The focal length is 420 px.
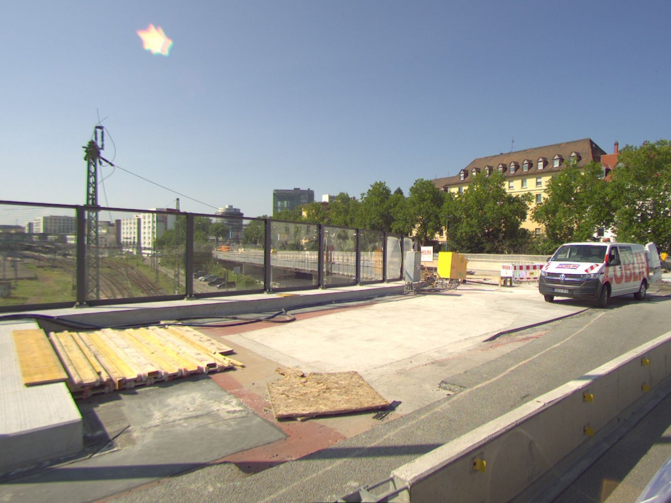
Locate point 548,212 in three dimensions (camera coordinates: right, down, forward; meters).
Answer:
(32.12, -5.60, 61.24)

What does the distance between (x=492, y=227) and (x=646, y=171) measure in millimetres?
24012

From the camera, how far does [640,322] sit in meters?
8.69

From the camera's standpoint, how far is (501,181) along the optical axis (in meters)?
76.3

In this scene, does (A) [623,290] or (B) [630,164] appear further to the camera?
(B) [630,164]

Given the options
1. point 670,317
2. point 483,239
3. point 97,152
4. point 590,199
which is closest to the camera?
point 670,317

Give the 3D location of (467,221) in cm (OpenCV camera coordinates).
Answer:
(2389, -513, 7433)

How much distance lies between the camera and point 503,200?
78.5 m

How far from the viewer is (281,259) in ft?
219

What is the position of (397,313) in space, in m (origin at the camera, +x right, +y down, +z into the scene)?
(1.48, 1.40, 9.78)

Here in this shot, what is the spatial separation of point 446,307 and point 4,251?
369 inches

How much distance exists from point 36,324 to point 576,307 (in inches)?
496

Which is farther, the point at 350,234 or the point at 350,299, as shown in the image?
the point at 350,234

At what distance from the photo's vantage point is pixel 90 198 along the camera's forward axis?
17.9m

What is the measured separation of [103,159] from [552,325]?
19.0m

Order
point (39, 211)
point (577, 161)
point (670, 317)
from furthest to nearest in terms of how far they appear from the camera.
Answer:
point (577, 161) > point (670, 317) > point (39, 211)

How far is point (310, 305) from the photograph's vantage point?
10370mm

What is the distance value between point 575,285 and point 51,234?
13.1 meters

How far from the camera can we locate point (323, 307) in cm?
1027

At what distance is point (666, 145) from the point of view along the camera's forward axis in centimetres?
5071

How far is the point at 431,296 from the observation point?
13310 millimetres

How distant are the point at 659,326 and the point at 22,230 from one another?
1215 centimetres
